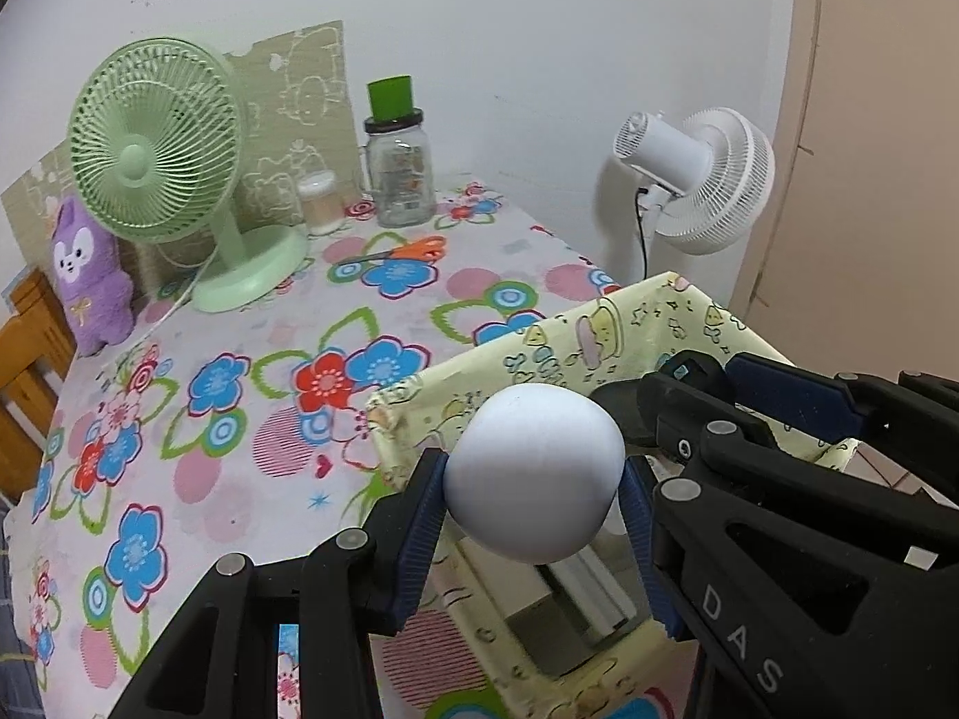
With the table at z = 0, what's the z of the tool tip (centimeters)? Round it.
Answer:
12 cm
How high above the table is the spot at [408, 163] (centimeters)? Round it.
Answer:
8 cm
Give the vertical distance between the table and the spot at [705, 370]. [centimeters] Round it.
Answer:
14 cm
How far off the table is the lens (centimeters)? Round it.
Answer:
24 cm
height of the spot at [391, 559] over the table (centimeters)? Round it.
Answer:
16 cm
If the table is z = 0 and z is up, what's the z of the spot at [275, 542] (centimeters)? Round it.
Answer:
0 cm
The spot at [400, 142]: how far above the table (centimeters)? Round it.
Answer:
11 cm
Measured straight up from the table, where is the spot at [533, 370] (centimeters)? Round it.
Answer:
8 cm
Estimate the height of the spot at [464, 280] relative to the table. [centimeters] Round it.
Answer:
0 cm
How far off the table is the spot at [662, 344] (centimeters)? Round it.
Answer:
5 cm
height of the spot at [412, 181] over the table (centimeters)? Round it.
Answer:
6 cm
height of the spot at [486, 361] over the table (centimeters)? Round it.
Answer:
10 cm
